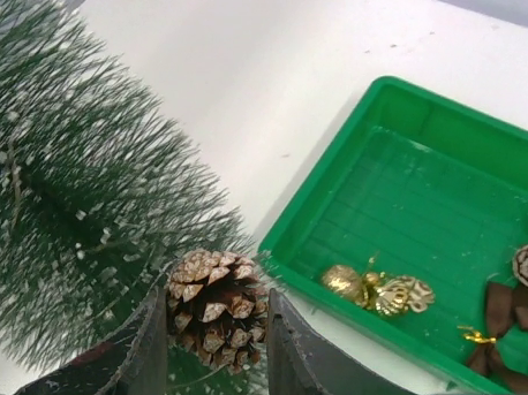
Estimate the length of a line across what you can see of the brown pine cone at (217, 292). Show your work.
Physical span ~ 3.5 cm
Edges: (217, 252), (217, 366)
Apparent span = 366 - 252 = 114 px
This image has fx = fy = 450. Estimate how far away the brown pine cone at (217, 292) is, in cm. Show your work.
Depth = focal length * physical span / apparent span = 450 * 3.5 / 114 = 13.8 cm
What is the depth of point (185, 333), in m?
0.137
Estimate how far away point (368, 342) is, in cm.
39.6
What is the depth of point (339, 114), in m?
0.514
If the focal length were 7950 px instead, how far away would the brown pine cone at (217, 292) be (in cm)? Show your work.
Depth = focal length * physical span / apparent span = 7950 * 3.5 / 114 = 244.1 cm
